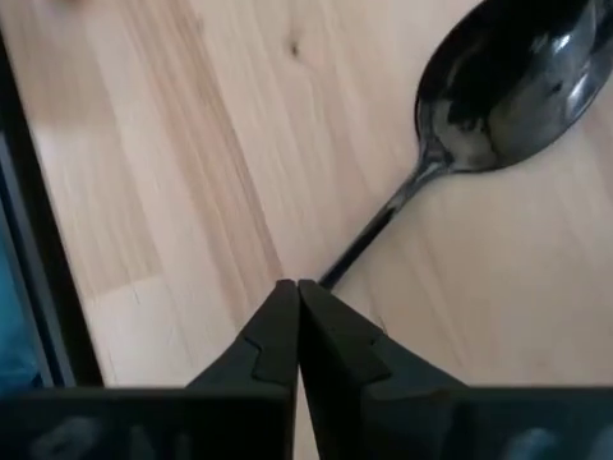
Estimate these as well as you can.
The depth of point (506, 83) is 112 mm.
Of point (295, 352) and point (542, 147), the one in front from the camera's view is point (295, 352).
Point (271, 97) appears at a camera distance of 139 mm.
The camera is separated from point (281, 221) by 140 mm.
distance from point (542, 147) to point (506, 83) is roughly 19 mm
The range from the camera to point (230, 198) is 145 mm.
Point (388, 300) appears at a camera distance of 132 mm.
